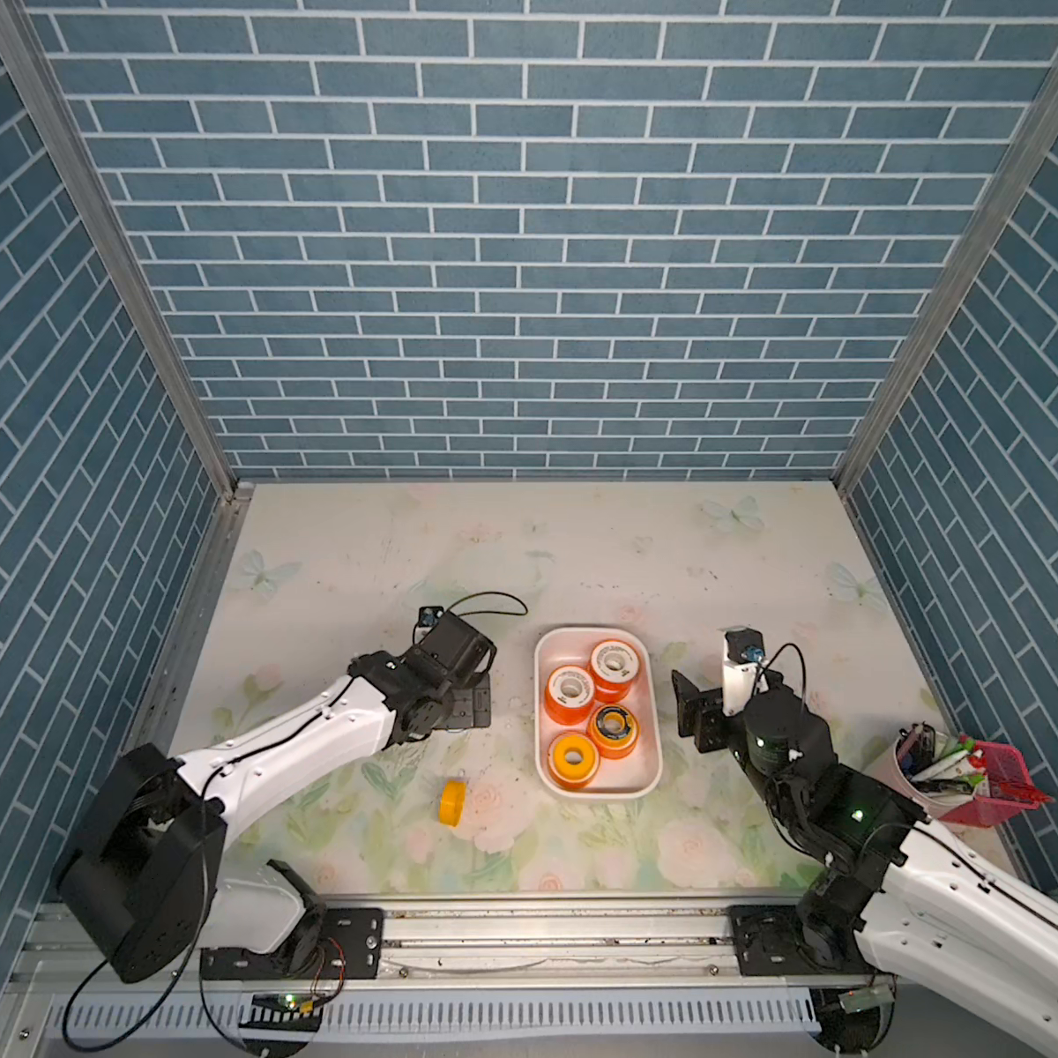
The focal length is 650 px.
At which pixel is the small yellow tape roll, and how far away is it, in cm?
(451, 806), 81.0 cm
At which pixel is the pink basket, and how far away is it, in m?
(1008, 784), 0.801 m
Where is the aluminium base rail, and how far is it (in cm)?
(750, 937), 75.2 cm
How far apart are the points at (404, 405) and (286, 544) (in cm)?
32.3
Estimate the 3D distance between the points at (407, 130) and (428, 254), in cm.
16.0
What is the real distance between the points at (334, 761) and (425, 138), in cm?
74.5
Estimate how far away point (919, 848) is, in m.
0.536
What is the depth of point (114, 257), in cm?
89.8
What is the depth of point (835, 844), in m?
0.563
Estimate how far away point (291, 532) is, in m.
1.162
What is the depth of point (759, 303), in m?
0.996
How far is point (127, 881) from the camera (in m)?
0.436
